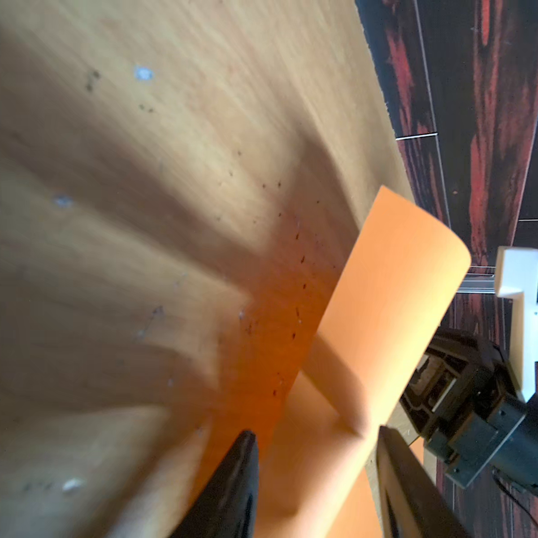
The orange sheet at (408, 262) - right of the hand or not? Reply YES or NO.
YES.
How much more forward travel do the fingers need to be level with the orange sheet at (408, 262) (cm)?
2.9
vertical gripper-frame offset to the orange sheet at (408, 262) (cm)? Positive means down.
-4.5
